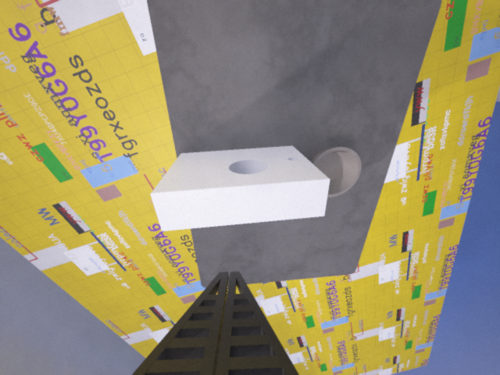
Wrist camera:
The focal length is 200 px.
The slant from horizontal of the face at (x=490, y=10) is 0 deg.
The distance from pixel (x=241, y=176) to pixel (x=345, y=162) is 17.3 cm.
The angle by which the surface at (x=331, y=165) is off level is 0 deg.
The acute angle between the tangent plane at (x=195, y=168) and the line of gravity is 0 deg.
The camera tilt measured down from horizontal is 63 deg.
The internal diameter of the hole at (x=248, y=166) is 4.2 cm.
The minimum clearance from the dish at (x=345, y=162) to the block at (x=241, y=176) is 1.4 cm.
